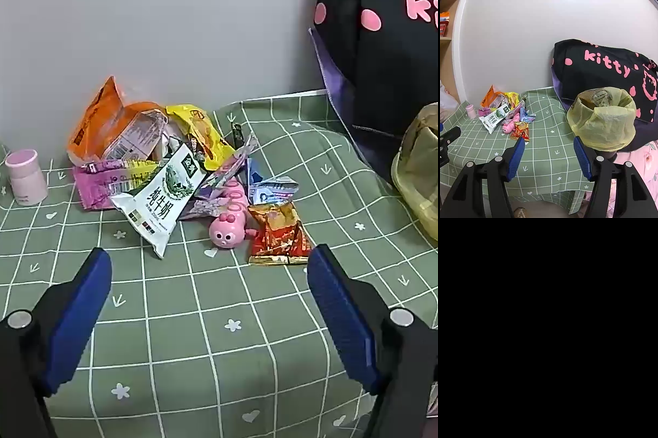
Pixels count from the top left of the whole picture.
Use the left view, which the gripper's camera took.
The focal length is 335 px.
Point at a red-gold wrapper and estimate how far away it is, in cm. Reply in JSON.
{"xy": [279, 239], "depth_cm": 34.5}
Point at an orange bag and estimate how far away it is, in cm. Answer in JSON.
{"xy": [108, 125], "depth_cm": 47.9}
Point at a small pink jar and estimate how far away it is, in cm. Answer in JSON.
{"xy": [25, 176], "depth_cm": 40.7}
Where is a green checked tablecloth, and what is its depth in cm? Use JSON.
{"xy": [190, 329], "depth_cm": 26.6}
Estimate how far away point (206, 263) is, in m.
0.339
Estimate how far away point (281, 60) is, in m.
0.531
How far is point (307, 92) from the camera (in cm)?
51.3
